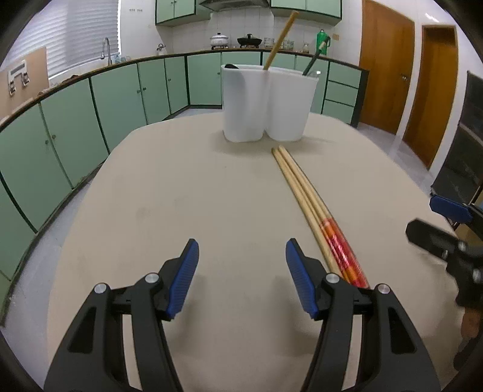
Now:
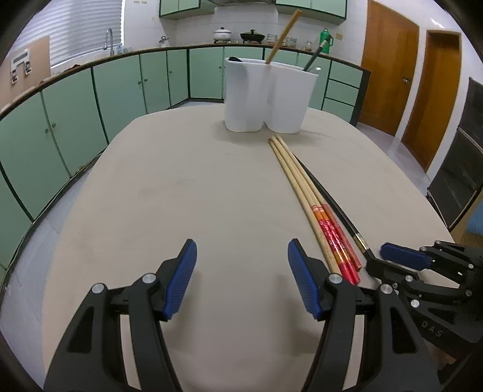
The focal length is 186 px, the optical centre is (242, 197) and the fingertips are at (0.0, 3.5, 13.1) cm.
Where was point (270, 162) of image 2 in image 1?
[273, 173]
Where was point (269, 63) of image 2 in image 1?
[267, 68]
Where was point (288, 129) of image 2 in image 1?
[290, 137]
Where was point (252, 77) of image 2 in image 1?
[250, 84]
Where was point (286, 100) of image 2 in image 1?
[287, 107]
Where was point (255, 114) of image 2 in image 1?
[255, 123]
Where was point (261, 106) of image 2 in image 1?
[261, 114]
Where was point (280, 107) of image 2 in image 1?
[281, 114]
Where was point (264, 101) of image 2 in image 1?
[264, 108]
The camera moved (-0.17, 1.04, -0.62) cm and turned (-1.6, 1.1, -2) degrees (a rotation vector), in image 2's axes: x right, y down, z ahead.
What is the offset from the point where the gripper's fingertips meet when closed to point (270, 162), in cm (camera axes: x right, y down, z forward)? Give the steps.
Match in image 1: (273, 173)
Lens distortion: small
Corrected for the turn = (273, 173) rotated by (1.6, -1.1, 2) degrees = (270, 169)
Disparity in y = 169 − 162 = 7 px, too small to triangulate
Depth by eye ≈ 24.6 cm
Right of the camera = (x − centre x) × depth / focal length = (270 − 242) × 24.6 / 186 = 3.7 cm
Down from the camera = (y − centre y) × depth / focal length = (162 − 197) × 24.6 / 186 = -4.6 cm
From the fingertips = (right, down, depth) − fingertips = (3.7, -4.6, 24.6) − (0.0, 3.5, 13.1) = (3.7, -8.1, 11.5) cm
Between the fingers? no
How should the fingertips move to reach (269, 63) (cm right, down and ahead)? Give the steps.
Match in image 1: (267, 68)
Lens distortion: too large to triangulate
Depth by eye ≈ 21.9 cm
Right of the camera ≈ 3.9 cm
Down from the camera ≈ -19.8 cm
From the fingertips = (right, down, depth) − fingertips = (3.9, -19.8, 21.9) − (0.0, 3.5, 13.1) = (3.9, -23.3, 8.8) cm
Between the fingers? no
